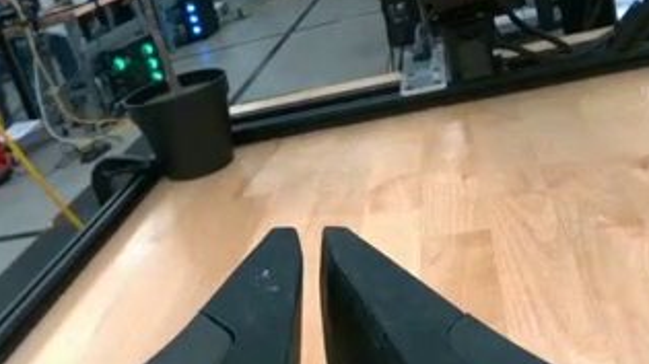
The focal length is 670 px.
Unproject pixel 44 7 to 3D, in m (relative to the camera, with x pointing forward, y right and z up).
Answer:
(4.468, -1.980, 1.236)

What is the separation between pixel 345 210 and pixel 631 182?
0.693ft

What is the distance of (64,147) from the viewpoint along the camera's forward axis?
4422 mm

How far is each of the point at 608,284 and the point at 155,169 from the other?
499mm

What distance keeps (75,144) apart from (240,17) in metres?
1.868

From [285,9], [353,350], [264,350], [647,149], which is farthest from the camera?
[285,9]

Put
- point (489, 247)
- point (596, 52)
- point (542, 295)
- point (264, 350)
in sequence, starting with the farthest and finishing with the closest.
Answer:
1. point (596, 52)
2. point (489, 247)
3. point (542, 295)
4. point (264, 350)

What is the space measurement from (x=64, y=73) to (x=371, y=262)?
200.33 inches

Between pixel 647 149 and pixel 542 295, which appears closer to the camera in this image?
pixel 542 295

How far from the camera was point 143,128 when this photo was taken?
2.343 ft

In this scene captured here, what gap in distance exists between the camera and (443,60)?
80.7cm

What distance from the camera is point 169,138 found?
70.8 centimetres

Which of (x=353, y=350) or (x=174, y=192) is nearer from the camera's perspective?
(x=353, y=350)

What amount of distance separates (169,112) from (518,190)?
14.18 inches

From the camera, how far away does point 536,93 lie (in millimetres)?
699

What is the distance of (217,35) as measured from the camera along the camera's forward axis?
5295mm

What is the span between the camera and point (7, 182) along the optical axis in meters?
3.955

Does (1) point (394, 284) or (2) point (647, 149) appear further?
(2) point (647, 149)

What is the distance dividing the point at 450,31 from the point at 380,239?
12.44 inches

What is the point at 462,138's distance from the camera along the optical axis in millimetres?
640

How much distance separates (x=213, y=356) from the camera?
6.5 cm

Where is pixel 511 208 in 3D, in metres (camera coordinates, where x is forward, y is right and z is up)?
(0.501, 0.133, -0.019)

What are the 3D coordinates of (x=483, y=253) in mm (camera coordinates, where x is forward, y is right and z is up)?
(455, 102, -47)
